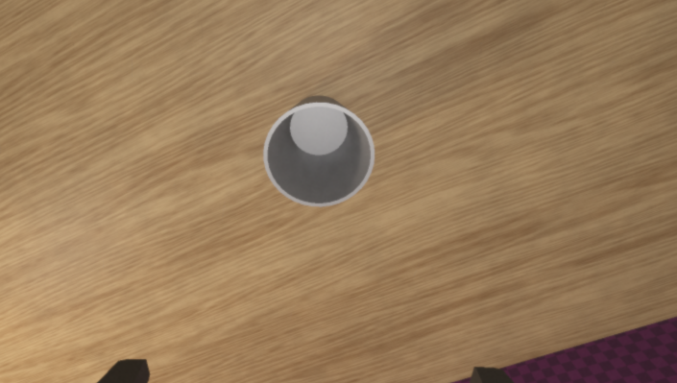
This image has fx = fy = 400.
From the camera's viewpoint, the closer of pixel [368, 317] and pixel [598, 117] is pixel [598, 117].
The distance between the lens and the cup at pixel [319, 153] is 390 millimeters.
The camera is separated from pixel [360, 296] by 476 millimeters.
From the viewpoint of this photo, pixel [516, 93] is 378 millimeters away.
Pixel [51, 203] has a depth from the camera of 404 millimeters.
In this image, the depth of pixel [13, 127] is roughly 366 millimeters.
By my estimate, pixel [24, 176] is 389 millimeters from the camera.
